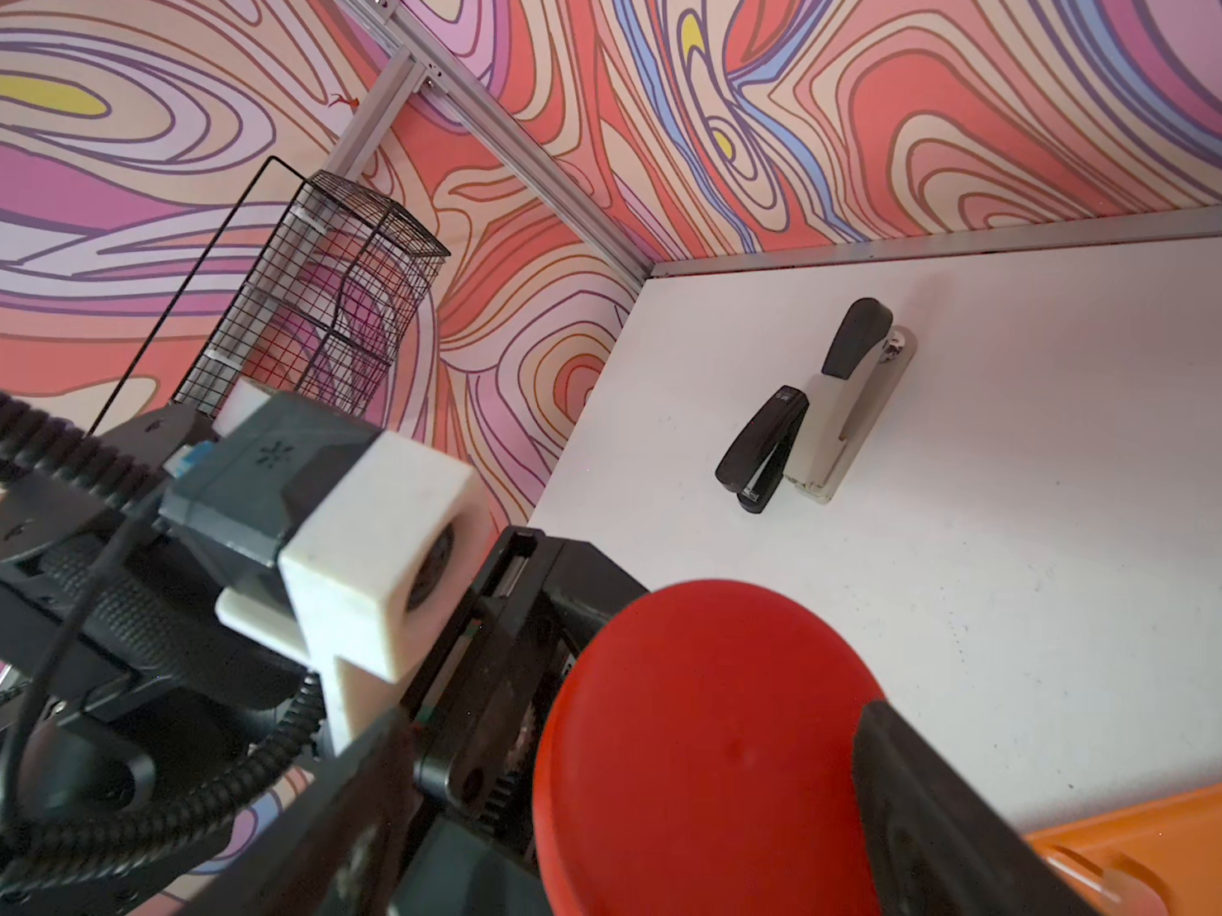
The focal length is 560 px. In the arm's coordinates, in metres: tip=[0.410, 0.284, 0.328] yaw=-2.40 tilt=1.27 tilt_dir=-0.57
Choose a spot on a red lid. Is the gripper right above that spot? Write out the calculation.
Red lid: pixel (695, 804)
Where the gripper would land: (1035, 871)
Gap right in the image ≈ 0.010 m, ignoring height (the point only appears left of the landing spot because of the viewpoint)
Gap up in the image ≈ -0.010 m, ignoring height (the point only appears above the landing spot because of the viewpoint)
Image right, in the arm's axes = (cos(yaw), sin(yaw)) = (cos(-2.40), sin(-2.40)) = (-0.737, -0.675)
Image up, in the arm's axes = (-sin(yaw), cos(yaw)) = (0.675, -0.737)
Move = gap right · image right + gap up · image up = 0.010 · (-0.737, -0.675) + (-0.010) · (0.675, -0.737) = (-0.014, 0.001) m
Target = tip + move = (0.410, 0.284) + (-0.014, 0.001) = (0.396, 0.285) m
Distance to move = √((-0.014)² + 0.001²) = 0.014 m
Lined up (within 0.02 m)? 0.014 < 0.02, so yes
